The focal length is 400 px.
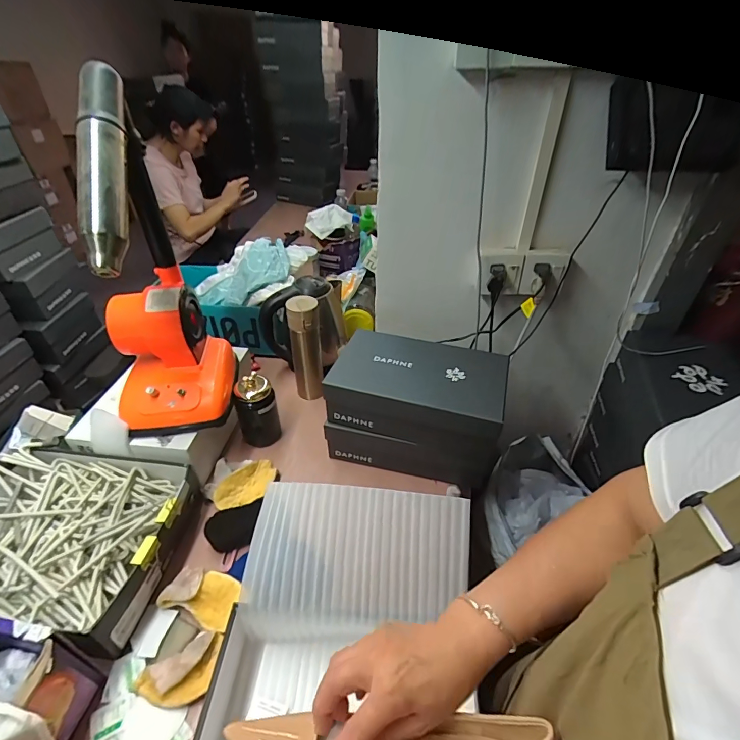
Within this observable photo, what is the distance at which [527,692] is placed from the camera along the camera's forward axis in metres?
0.332

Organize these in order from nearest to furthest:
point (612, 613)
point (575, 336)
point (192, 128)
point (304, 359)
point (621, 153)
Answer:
point (612, 613)
point (621, 153)
point (304, 359)
point (575, 336)
point (192, 128)

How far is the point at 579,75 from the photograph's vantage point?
651 millimetres

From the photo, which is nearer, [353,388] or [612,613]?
[612,613]

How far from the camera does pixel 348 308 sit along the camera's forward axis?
1.046 meters

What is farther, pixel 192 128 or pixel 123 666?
pixel 192 128

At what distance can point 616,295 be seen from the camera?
2.930 ft

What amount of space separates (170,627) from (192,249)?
4.756 feet

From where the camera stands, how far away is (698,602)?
0.211 metres

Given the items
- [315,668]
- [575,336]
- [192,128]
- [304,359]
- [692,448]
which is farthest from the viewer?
[192,128]

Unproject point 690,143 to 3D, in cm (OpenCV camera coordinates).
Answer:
(46.5, -32.9, 58.7)

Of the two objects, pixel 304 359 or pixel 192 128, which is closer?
pixel 304 359

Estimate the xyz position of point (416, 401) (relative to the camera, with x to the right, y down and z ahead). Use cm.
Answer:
(7.5, 5.0, 64.5)

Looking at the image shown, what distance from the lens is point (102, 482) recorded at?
2.240 feet

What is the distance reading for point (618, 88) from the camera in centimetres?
64.1

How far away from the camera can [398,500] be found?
19.89 inches

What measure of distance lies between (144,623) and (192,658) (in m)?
0.102

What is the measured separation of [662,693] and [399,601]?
1.119ft

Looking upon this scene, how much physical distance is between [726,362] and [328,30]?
5.565 feet

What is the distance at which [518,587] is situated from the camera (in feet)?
1.147

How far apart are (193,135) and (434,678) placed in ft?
5.634

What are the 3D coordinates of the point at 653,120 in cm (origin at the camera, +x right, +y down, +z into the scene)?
(40.7, -35.9, 58.0)

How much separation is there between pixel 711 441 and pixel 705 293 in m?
0.732
